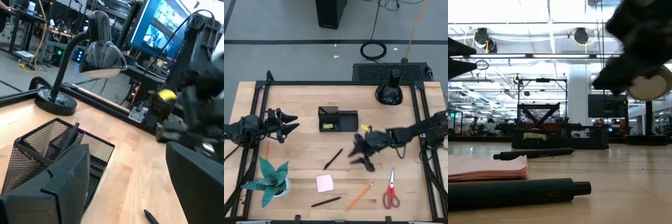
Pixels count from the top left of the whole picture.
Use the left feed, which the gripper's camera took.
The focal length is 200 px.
Q: In this picture, how far from the camera is the black desk lamp at pixel <93, 59> in inches? Roughly is fine. Leave out the unit.
A: 20
Q: Checking alignment with the black desk lamp at pixel <93, 59>: does the arm go left or right?
A: left
